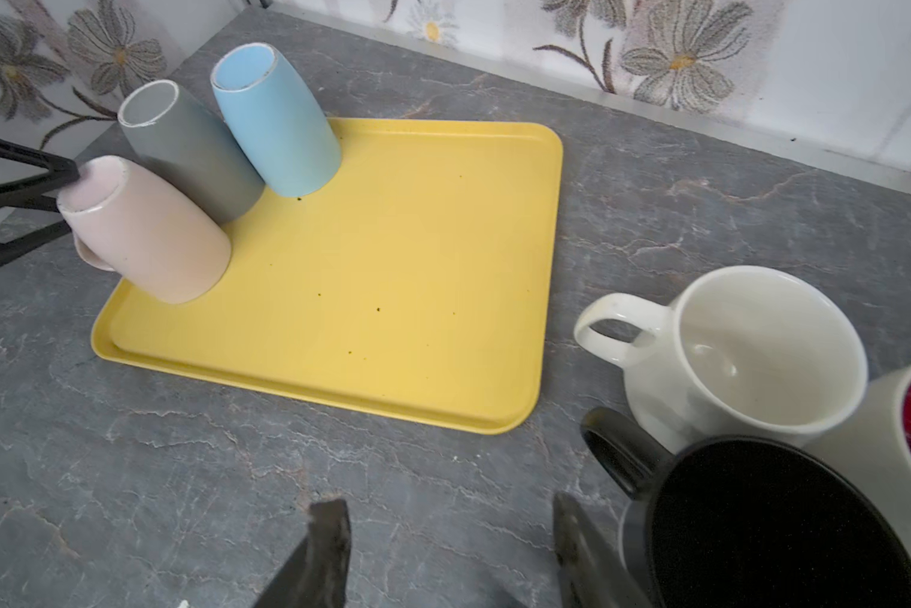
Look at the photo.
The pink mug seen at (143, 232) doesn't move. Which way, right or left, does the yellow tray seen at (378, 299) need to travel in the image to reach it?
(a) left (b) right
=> a
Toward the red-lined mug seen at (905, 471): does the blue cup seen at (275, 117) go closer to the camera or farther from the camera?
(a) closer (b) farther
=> a
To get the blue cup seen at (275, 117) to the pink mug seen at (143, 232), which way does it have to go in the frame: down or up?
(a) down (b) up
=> a
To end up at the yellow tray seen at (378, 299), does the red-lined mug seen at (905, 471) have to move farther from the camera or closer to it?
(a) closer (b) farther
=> b
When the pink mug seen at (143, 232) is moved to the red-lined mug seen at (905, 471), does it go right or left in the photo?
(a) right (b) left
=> a
